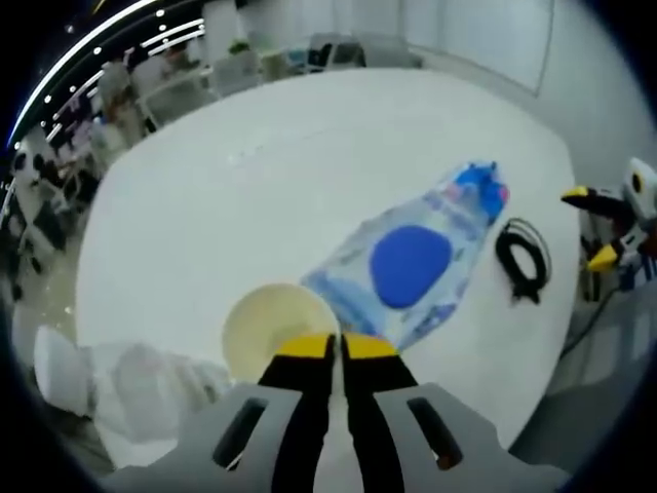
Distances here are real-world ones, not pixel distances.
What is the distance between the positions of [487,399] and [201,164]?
577mm

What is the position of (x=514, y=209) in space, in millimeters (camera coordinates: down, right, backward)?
(-61, 321, -288)

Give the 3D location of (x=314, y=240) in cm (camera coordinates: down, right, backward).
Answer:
(-0.3, -2.4, -25.1)

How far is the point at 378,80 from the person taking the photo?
2.442 ft

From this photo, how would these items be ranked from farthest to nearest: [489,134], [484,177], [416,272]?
[489,134] > [484,177] > [416,272]

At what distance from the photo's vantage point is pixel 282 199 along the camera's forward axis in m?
0.29

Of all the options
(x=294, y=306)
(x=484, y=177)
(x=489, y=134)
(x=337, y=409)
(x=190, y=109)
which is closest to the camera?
(x=294, y=306)

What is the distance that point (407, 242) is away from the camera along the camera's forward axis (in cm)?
23.4

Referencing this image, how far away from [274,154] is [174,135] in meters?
0.47

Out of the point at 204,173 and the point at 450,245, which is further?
the point at 204,173

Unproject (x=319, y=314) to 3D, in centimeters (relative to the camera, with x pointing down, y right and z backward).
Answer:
(4.2, -0.9, -12.2)

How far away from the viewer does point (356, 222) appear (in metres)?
0.27

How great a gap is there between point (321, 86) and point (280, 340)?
830mm

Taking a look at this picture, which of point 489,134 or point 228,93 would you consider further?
point 228,93

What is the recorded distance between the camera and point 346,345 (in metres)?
0.10

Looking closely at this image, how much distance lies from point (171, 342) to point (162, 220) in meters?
0.21

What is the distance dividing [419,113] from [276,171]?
448mm

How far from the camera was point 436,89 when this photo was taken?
2.414ft

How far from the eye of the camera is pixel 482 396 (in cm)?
13.9

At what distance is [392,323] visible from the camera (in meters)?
0.18

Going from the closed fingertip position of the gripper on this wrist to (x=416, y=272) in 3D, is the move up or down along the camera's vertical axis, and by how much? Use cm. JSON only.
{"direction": "up", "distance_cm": 2.0}

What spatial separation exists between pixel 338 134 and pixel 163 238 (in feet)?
1.22

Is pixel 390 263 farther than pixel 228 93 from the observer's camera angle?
No

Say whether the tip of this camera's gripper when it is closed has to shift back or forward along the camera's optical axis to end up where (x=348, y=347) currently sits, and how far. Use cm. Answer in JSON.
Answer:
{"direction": "back", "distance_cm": 2.6}

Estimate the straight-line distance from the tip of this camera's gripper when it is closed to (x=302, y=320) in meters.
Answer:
0.02

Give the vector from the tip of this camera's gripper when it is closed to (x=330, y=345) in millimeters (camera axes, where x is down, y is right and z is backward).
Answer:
(0, 0, 25)

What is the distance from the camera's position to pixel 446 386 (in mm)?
154
